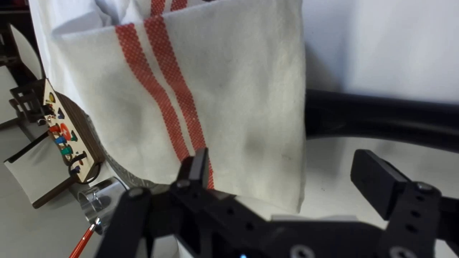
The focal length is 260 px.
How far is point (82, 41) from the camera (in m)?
0.134
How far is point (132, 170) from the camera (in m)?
0.231
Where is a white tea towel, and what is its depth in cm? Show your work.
Position in the image: (185, 79)
Opposite edges: (79, 105), (304, 105)
Apparent span = 304 - 79 = 225 px
True span ~ 14.7 cm
Depth = focal length * true span / apparent span = 260 * 14.7 / 225 = 17.0 cm
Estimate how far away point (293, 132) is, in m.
0.167
